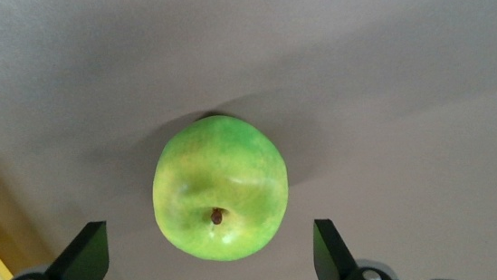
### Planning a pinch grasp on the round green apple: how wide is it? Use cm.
Somewhere near 7.4 centimeters.

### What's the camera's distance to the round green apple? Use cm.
17.9 centimeters, roughly.

